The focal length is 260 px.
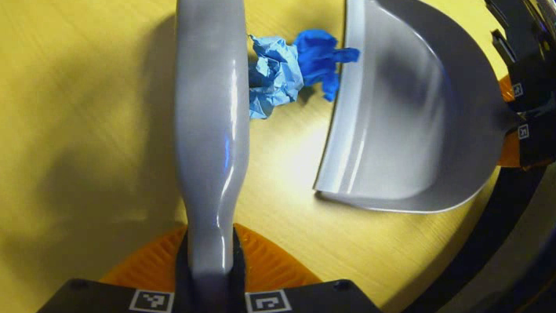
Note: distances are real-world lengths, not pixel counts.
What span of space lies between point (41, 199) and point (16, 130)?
68 mm

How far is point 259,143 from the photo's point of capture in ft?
0.553

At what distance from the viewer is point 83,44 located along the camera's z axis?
0.128m

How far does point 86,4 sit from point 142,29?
70 millimetres

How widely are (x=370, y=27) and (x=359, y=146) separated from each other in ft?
0.395

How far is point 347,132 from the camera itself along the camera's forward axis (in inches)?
7.25

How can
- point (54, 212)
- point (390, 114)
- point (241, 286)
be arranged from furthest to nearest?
point (390, 114), point (54, 212), point (241, 286)

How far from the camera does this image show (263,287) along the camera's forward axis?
88 millimetres

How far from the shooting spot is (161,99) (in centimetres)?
14.9

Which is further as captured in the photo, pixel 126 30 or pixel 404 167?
pixel 404 167

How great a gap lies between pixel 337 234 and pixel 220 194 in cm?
13.7

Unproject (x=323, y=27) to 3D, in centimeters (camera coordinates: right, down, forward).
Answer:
(4.5, -11.8, 18.4)

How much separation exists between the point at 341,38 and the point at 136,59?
0.548 feet

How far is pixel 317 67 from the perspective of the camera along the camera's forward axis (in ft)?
0.521

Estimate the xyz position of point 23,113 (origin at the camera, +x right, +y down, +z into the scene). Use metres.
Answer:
(-0.192, -0.028, 0.116)

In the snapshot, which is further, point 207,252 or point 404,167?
point 404,167

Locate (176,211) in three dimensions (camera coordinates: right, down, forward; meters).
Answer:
(-0.065, 0.044, 0.156)

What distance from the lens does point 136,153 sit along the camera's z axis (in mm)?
147

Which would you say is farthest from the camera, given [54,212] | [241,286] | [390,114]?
[390,114]

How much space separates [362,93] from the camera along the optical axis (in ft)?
0.613

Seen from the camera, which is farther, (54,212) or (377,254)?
(377,254)

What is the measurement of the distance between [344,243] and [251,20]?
219mm

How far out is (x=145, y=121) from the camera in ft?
0.482
